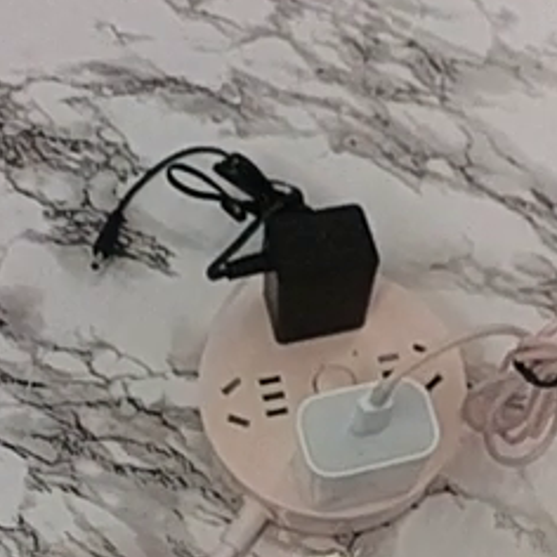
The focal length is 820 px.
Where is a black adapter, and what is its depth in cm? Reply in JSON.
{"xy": [319, 256], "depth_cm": 26.7}
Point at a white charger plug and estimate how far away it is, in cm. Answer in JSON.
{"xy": [359, 449], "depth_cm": 24.7}
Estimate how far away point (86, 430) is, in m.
0.318
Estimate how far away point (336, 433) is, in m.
0.249
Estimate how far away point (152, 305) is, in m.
0.343
